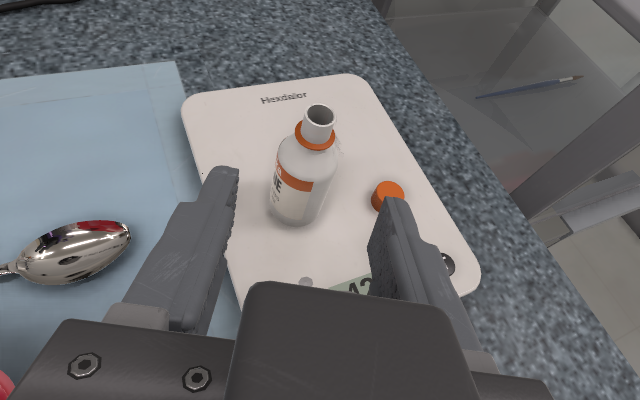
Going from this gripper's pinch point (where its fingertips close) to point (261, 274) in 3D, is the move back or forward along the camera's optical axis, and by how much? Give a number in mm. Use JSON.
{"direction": "forward", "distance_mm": 79}

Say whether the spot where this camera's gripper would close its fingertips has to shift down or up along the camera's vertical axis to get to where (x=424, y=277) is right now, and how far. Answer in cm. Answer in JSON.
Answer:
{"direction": "down", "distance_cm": 1.9}

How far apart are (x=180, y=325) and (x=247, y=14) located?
386 millimetres

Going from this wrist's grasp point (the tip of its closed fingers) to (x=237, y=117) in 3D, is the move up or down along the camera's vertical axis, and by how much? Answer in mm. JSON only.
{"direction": "up", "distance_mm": 70}

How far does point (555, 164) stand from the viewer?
363mm

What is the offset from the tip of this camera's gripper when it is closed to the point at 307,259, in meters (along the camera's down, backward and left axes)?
(0.035, -0.090, 0.003)

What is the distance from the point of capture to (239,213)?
0.256 metres

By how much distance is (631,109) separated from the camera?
29.5cm

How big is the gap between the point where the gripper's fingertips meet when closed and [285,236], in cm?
9.9

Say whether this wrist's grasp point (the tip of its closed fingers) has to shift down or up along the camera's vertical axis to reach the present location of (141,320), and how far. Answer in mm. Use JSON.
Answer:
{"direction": "down", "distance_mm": 21}

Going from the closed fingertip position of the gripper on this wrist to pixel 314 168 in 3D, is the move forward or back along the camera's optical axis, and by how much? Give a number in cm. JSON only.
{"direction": "forward", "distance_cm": 4.7}

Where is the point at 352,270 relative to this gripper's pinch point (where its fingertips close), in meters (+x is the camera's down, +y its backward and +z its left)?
(0.043, -0.093, -0.027)

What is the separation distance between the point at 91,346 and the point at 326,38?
15.54 inches

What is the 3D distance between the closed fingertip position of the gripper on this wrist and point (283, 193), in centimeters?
7.0

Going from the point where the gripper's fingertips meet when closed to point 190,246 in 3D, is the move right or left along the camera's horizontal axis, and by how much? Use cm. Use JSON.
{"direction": "left", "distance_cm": 3.0}

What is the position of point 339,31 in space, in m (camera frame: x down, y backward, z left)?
(-0.185, -0.413, -0.021)

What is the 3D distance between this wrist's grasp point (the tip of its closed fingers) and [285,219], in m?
0.093

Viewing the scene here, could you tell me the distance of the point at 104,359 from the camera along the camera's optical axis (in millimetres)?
62

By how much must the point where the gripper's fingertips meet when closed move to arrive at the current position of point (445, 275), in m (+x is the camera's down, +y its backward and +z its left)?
(0.019, 0.041, -0.044)

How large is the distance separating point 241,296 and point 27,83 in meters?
0.247
